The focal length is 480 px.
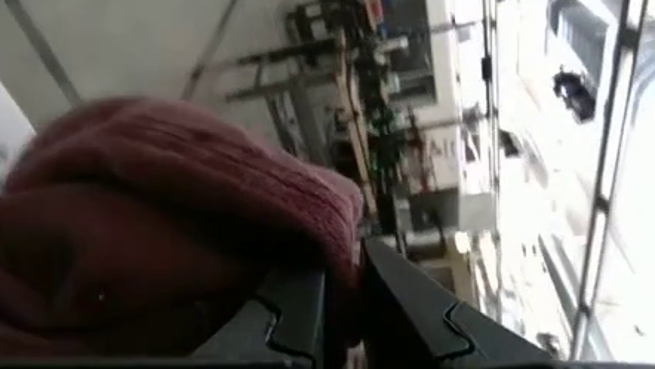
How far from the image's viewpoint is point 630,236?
3333 mm

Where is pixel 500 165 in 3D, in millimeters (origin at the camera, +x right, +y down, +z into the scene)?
(1535, -172, 4418)

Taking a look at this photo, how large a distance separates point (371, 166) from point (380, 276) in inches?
140.38

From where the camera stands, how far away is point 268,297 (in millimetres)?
73

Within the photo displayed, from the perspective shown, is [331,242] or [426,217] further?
[426,217]

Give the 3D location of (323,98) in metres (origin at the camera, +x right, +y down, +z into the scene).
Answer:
(-0.033, -0.591, 3.312)

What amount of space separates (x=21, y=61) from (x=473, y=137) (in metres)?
3.680

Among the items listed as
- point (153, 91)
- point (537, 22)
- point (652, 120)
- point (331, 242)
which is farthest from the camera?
point (537, 22)

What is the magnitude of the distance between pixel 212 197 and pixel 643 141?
3.522m

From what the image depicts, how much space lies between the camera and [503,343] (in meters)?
0.063

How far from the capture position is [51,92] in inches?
61.41

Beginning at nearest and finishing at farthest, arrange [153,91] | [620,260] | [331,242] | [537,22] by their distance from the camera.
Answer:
[331,242] < [153,91] < [620,260] < [537,22]

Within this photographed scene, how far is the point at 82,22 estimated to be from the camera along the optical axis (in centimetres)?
179.3

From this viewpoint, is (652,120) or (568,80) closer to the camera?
(652,120)

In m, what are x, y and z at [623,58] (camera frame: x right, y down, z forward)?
(1.523, -0.652, 2.575)

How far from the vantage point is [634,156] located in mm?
3106

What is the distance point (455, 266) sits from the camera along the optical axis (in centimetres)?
528.4

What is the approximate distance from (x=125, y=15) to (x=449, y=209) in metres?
2.784

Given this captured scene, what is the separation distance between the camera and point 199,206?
0.099 metres

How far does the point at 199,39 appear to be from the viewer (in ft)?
9.604

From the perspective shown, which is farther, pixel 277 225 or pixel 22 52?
pixel 22 52

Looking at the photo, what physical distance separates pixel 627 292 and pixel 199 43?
3.372m

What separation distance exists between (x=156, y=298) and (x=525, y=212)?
15.585ft
